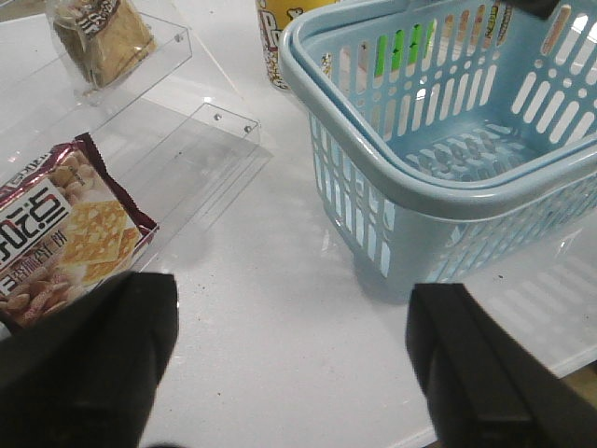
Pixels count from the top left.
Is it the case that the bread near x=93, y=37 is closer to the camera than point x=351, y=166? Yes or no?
No.

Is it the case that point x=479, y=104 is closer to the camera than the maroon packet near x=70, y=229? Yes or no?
No.

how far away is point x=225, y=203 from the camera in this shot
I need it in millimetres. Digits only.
496

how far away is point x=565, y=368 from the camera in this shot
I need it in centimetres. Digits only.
37.6

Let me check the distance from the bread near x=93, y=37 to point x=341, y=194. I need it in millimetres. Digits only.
257

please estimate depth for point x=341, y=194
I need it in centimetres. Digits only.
40.4

